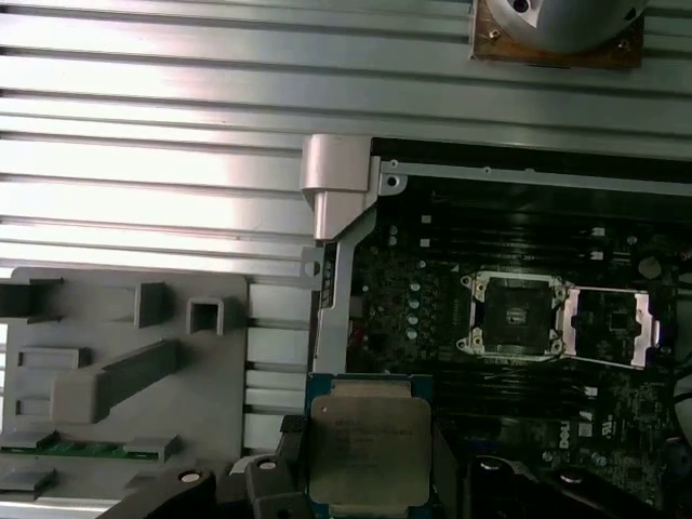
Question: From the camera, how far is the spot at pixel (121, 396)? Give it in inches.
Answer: 11.1in

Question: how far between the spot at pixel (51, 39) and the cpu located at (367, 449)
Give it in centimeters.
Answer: 47.1cm

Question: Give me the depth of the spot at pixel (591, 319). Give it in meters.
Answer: 0.374m

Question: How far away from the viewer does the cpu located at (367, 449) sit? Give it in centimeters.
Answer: 15.0cm

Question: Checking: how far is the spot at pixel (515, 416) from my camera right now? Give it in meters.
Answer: 0.372m

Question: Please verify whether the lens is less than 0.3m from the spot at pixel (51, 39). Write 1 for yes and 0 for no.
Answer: 0

